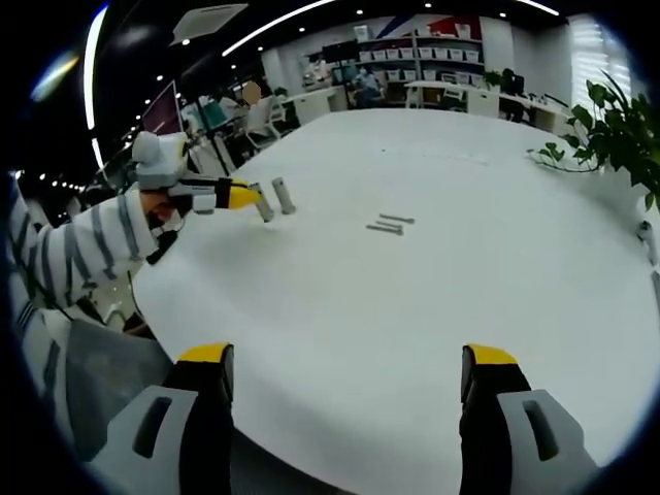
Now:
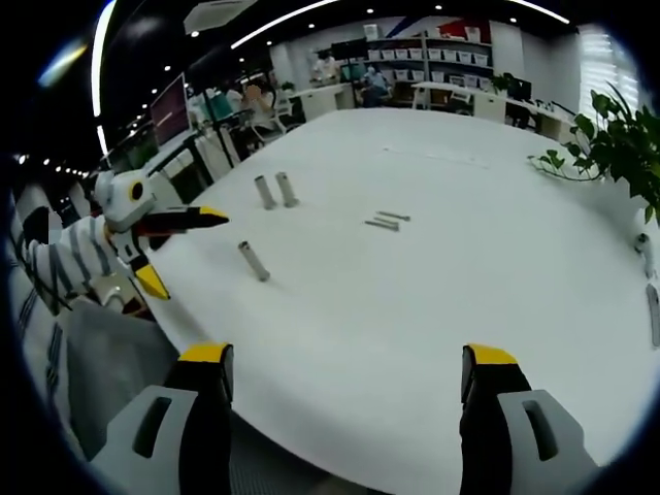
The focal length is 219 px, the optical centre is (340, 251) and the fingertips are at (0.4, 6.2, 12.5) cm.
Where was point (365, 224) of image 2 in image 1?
[367, 228]
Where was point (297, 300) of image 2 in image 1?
[300, 309]
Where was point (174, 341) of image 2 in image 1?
[173, 356]
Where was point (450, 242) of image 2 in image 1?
[455, 243]
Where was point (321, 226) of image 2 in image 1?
[321, 232]
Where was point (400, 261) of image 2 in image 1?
[405, 265]
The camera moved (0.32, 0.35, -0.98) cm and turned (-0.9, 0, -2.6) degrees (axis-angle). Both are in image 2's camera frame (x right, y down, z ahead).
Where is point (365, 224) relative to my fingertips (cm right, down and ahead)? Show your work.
Match in image 1: (367, 228)
Lens distortion: small
Without the rotation = (367, 228) rotated by (0.9, 0, 2.6) degrees = (368, 226)
Shift in x = 368 − 365 = 3 px, too small to triangulate
Depth ≈ 31.6 cm
Right of the camera = (x − centre x) × depth / focal length = (365 − 340) × 31.6 / 219 = 3.6 cm
Down from the camera = (y − centre y) × depth / focal length = (224 − 251) × 31.6 / 219 = -3.9 cm
Offset = (right, down, depth) − fingertips = (3.6, -3.9, 31.6) − (0.4, 6.2, 12.5) = (3.2, -10.1, 19.1) cm
Between the fingers? no
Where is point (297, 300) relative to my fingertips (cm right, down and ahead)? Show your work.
Match in image 1: (300, 309)
Lens distortion: small
Without the rotation = (300, 309) rotated by (0.9, 0, 2.6) degrees = (298, 303)
Shift in y = 303 − 300 = 3 px, too small to triangulate
Depth ≈ 24.5 cm
Right of the camera ≈ -5.0 cm
Down from the camera ≈ 5.7 cm
Offset = (right, down, depth) − fingertips = (-5.0, 5.7, 24.5) − (0.4, 6.2, 12.5) = (-5.4, -0.5, 12.0) cm
Between the fingers? no
